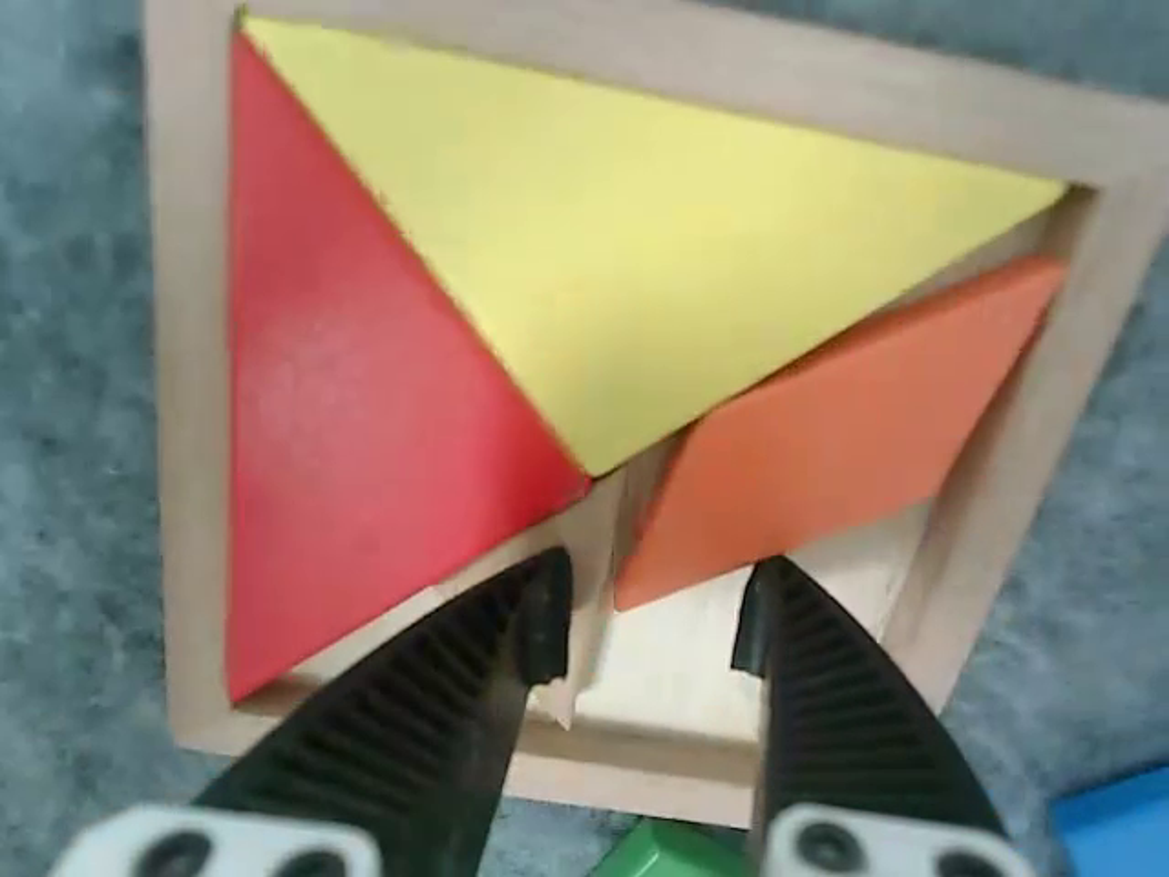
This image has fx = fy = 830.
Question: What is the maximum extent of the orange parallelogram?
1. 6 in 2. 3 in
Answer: 2.

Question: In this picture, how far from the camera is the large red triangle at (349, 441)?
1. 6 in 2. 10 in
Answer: 1.

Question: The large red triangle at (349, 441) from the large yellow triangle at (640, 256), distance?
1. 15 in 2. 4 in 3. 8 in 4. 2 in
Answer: 4.

